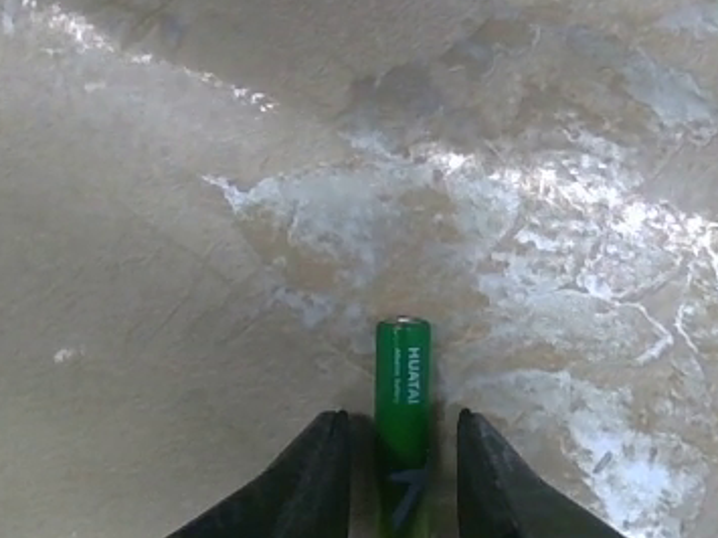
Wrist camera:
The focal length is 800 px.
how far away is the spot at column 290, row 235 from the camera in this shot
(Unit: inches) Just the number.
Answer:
5.9
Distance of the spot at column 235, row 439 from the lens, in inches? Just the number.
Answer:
6.0
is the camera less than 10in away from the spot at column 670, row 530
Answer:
Yes
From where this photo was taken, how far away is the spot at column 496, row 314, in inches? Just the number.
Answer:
5.8
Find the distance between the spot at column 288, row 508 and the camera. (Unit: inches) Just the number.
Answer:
3.7
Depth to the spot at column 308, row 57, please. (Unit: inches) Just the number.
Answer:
5.9
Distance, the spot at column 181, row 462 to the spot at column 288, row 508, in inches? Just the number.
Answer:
2.5
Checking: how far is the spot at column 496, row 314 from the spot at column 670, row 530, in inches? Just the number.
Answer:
2.1
